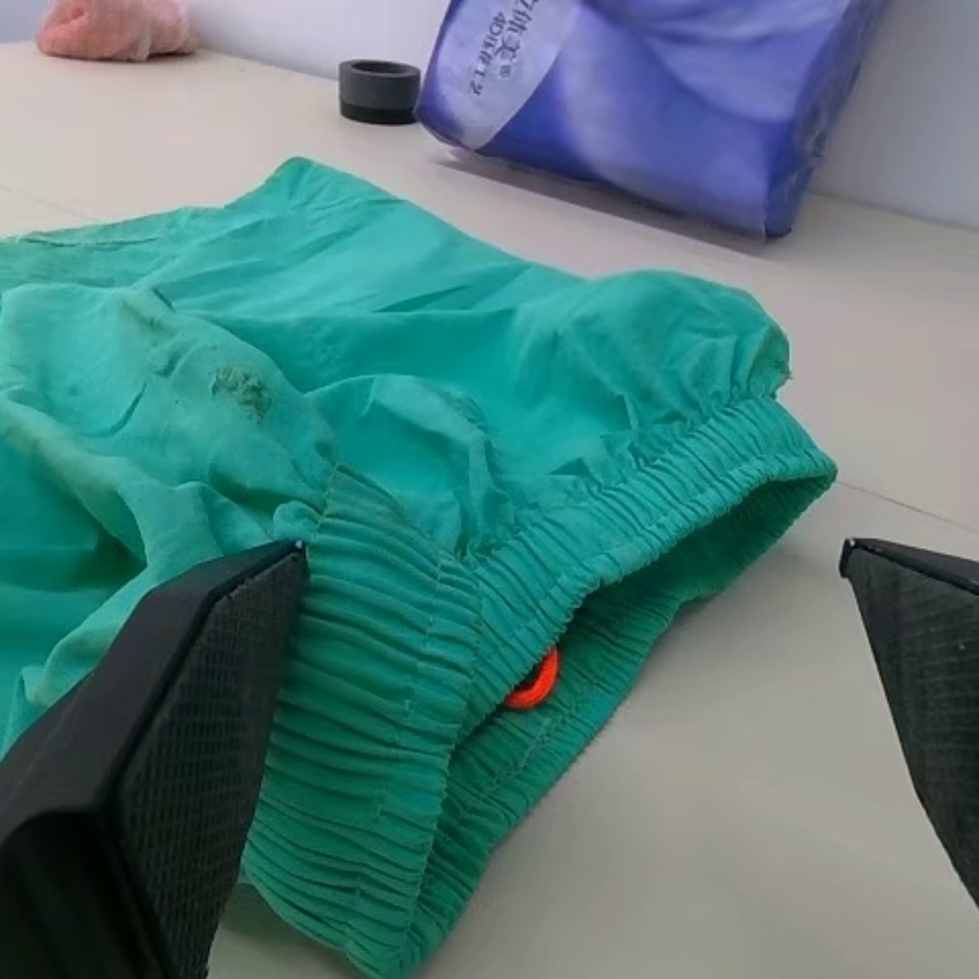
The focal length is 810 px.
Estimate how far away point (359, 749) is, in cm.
10.0
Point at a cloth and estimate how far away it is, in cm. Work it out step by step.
Position in the image: (64, 39)
Opposite edges: (41, 30), (190, 30)
Apparent size = 190 - 41 = 149 px
Actual size ≈ 12.1 cm
Distance = focal length · actual size / apparent size = 810 · 12.1 / 149 = 65.8 cm
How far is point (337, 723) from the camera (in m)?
0.100
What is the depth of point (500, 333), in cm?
25.1
